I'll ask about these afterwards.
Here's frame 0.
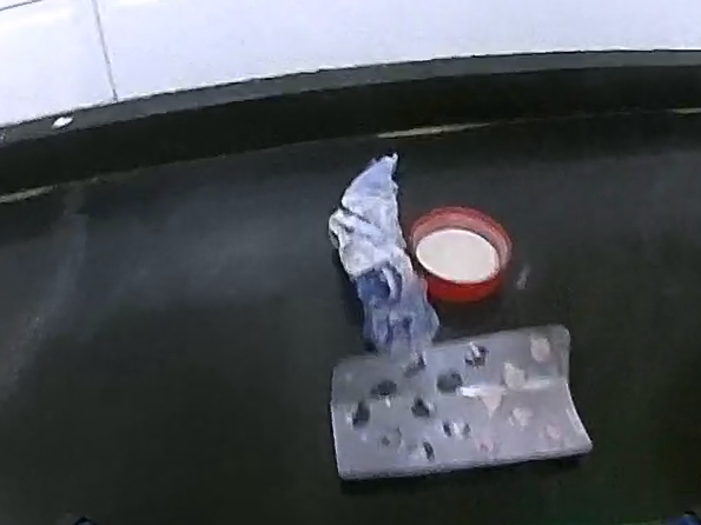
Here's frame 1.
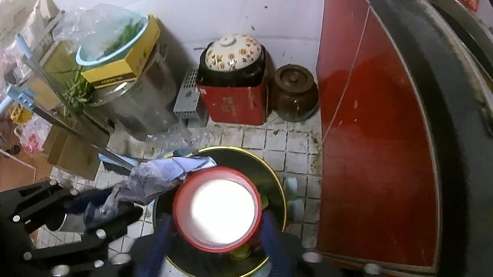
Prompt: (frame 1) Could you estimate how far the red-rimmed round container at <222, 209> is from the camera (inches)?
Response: 4.8 in

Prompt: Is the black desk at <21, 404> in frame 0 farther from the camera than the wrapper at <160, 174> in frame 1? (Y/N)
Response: Y

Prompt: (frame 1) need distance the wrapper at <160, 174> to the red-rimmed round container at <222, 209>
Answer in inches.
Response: 3.1 in

